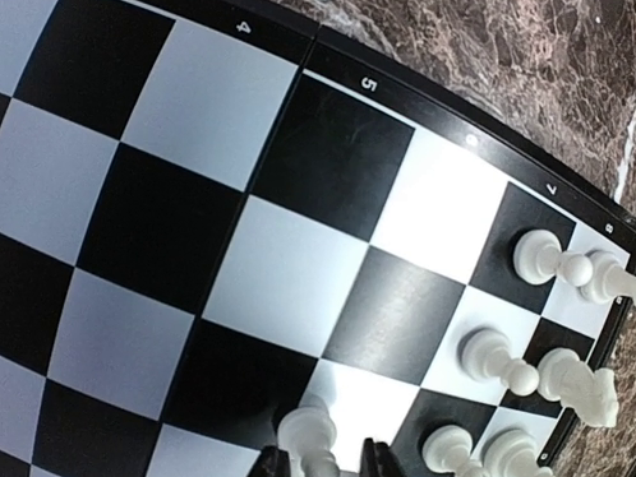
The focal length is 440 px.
<question>Distance of pixel (81, 228) from the lens?
[1] 4.9 cm
[2] 9.2 cm</question>
<answer>2</answer>
<question>How far is pixel (548, 310) from pixel (81, 228)?
[1] 13.4 cm
[2] 6.4 cm
[3] 1.5 cm
[4] 3.1 cm</question>
<answer>1</answer>
<question>Report the depth value at pixel (548, 310).
[1] 12.4 cm
[2] 7.8 cm</question>
<answer>1</answer>
<question>Which is further off, pixel (439, 347) or pixel (1, 116)?
[1] pixel (439, 347)
[2] pixel (1, 116)</question>
<answer>1</answer>
<question>How much is the distance from pixel (51, 140) to pixel (1, 116)?</question>
<answer>1.6 cm</answer>
<question>Depth to pixel (465, 88), please.
[1] 12.5 cm
[2] 5.7 cm</question>
<answer>1</answer>
